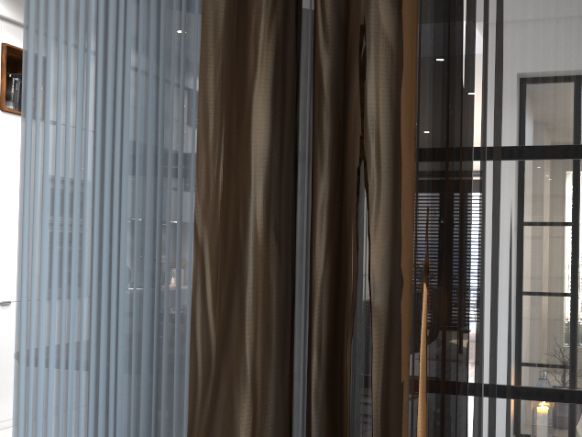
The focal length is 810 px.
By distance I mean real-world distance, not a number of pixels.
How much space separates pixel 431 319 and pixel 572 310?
37cm

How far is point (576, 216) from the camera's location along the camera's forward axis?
1.67 metres

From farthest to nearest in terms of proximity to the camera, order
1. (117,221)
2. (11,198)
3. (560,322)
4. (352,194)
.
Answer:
(11,198)
(117,221)
(560,322)
(352,194)

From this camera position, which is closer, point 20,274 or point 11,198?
point 20,274

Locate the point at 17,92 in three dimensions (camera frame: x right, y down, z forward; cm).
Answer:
(-208, -96, 643)

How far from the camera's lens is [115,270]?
1.78 meters

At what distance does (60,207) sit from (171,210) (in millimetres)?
291

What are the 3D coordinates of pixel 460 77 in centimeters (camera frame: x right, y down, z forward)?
(32, -27, 153)

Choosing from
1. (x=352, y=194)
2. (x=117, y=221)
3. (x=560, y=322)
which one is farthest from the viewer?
(x=117, y=221)

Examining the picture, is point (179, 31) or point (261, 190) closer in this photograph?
point (261, 190)

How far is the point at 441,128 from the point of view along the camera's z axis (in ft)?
5.03

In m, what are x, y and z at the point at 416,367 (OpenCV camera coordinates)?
(0.24, 0.28, 1.51)

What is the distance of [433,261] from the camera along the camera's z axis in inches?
59.4

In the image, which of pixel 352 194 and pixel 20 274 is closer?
pixel 352 194

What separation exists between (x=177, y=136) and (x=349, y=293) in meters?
0.53

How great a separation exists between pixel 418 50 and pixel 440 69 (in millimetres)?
61

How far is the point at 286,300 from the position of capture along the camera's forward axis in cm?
155

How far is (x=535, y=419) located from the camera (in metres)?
1.68

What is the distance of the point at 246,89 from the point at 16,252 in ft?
17.3

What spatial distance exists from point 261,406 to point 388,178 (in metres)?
0.49

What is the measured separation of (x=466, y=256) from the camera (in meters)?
1.50

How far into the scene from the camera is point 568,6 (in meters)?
1.70

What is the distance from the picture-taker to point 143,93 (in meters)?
1.78
